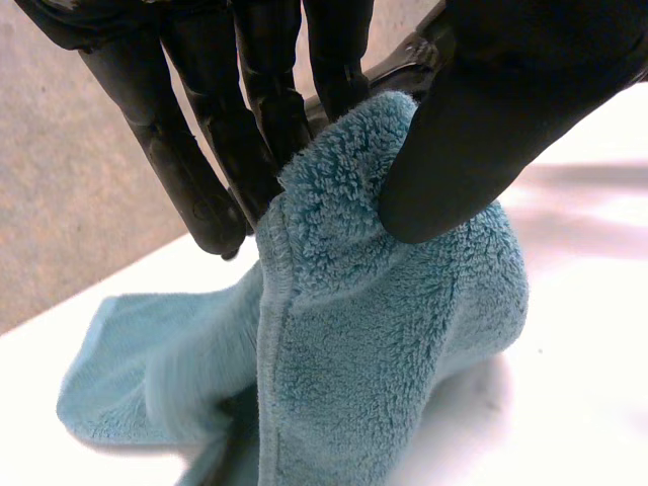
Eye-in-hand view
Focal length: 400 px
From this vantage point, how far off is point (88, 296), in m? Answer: 0.689 m, roughly.
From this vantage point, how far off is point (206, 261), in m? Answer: 0.662 m, roughly.
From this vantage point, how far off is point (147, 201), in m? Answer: 0.745 m, roughly.
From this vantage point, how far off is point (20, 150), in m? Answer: 0.627 m, roughly.
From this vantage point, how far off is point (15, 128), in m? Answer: 0.618 m, roughly.
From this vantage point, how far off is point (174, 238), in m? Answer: 0.784 m, roughly.
